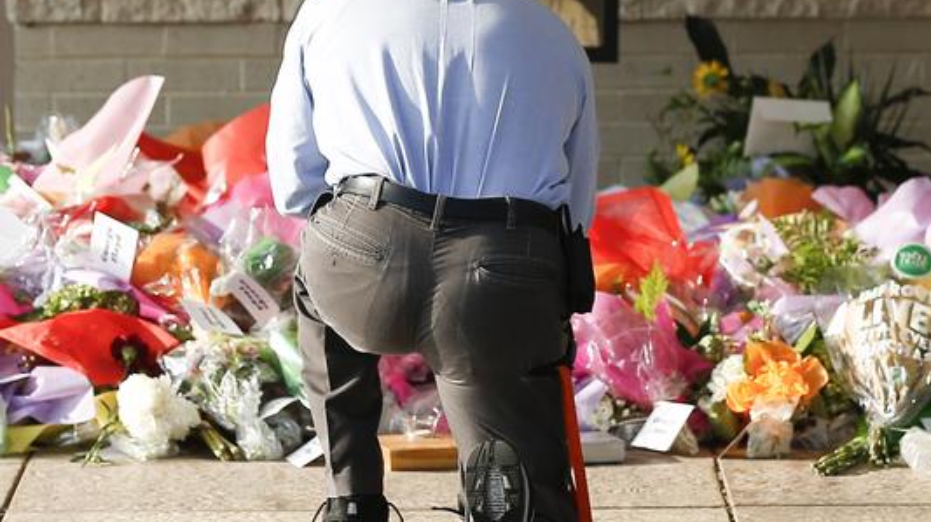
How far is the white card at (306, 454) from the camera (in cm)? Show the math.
Edges: (287, 462), (319, 440)
Physical size ~ 9.4 cm
Size in pixels = sqrt((319 - 287)**2 + (462 - 440)**2) = 39 px
Focal length ~ 4140 px
Depth = focal length * physical size / size in pixels = 4140 * 9.4 / 39 = 997.8 cm
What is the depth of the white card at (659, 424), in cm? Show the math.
Edges: (631, 446), (694, 406)
Physical size ~ 18.2 cm
Size in pixels = sqrt((694 - 631)**2 + (446 - 406)**2) = 75 px
Depth = focal length * physical size / size in pixels = 4140 * 18.2 / 75 = 1004.6 cm
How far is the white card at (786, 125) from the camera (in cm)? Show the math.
Edges: (748, 120), (831, 120)
Physical size ~ 28.0 cm
Size in pixels = 831 - 748 = 83 px
Depth = focal length * physical size / size in pixels = 4140 * 28.0 / 83 = 1396.6 cm
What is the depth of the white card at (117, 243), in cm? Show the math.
Edges: (95, 213), (128, 282)
Physical size ~ 20.5 cm
Size in pixels = sqrt((128 - 95)**2 + (282 - 213)**2) = 76 px
Depth = focal length * physical size / size in pixels = 4140 * 20.5 / 76 = 1116.7 cm
